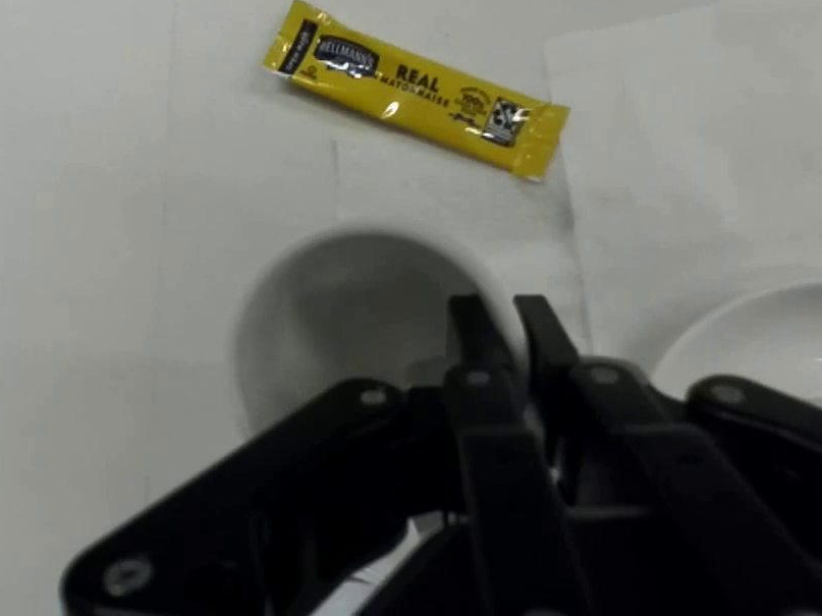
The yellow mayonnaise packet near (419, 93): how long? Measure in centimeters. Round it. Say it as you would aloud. eleven centimetres
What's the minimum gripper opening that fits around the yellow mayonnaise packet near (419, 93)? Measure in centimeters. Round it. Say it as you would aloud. three centimetres
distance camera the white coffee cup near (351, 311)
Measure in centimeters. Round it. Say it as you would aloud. twenty-one centimetres
